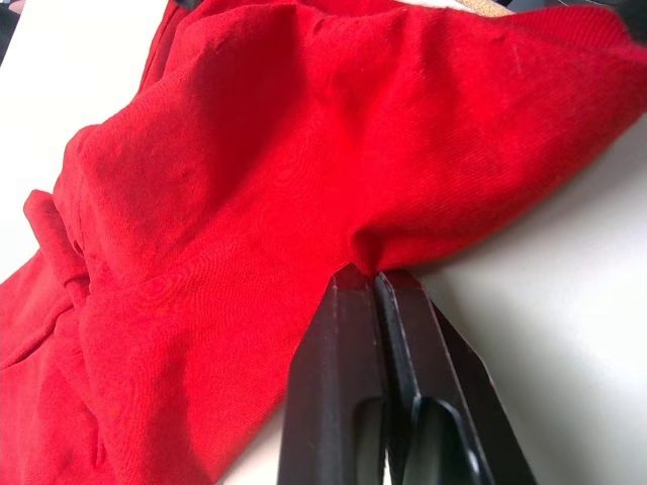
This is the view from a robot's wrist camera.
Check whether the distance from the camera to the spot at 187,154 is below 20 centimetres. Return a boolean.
true
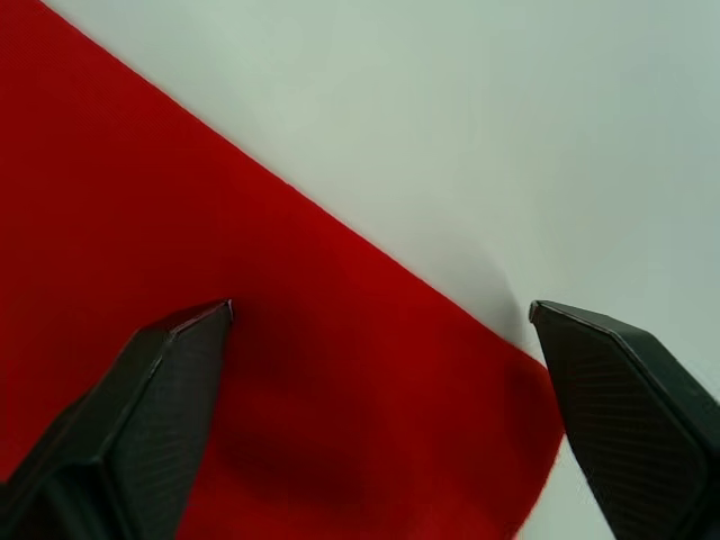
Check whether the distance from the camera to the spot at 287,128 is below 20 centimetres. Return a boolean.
true
